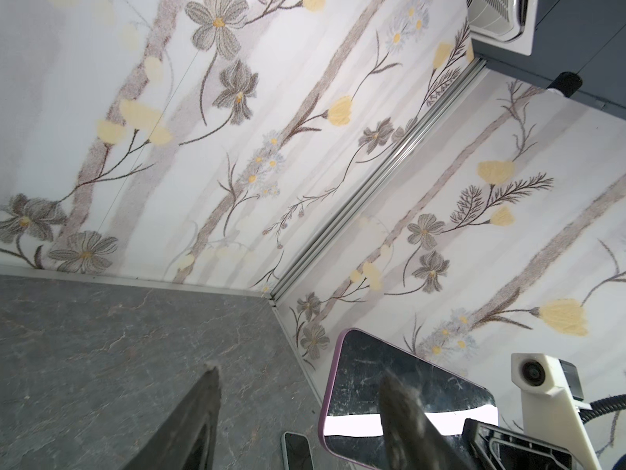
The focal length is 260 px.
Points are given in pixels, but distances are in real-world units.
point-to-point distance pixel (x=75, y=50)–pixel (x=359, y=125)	0.585 m
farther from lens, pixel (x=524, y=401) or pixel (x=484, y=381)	pixel (x=484, y=381)
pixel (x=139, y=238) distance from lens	0.554 m
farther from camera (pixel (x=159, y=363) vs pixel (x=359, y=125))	pixel (x=359, y=125)
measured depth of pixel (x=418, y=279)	0.752 m
